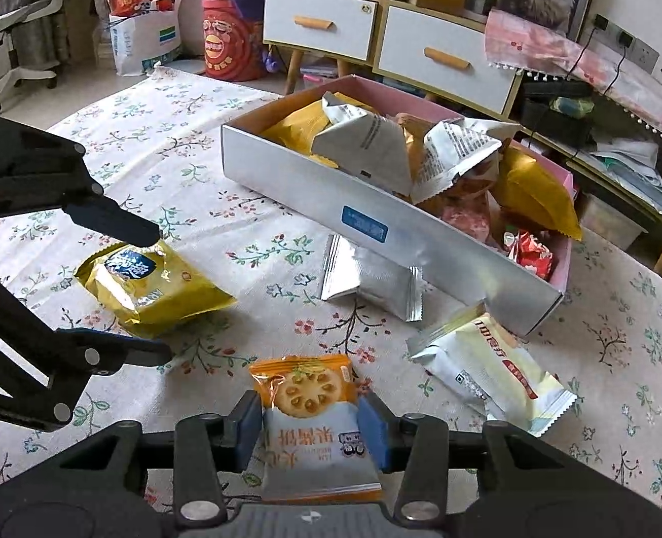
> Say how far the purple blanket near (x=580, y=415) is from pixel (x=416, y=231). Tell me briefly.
I can't answer that: there isn't a purple blanket in the photo.
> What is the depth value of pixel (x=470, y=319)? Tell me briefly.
From the lens, pixel (x=470, y=319) is about 20.9 cm away.
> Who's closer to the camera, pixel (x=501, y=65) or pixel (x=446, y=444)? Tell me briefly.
Out of pixel (x=501, y=65) and pixel (x=446, y=444), closest to the camera is pixel (x=446, y=444).
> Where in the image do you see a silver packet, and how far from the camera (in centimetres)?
(x=370, y=282), 20.7 cm
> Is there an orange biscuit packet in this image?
Yes.
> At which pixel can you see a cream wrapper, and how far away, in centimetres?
(x=499, y=373), 17.9 cm
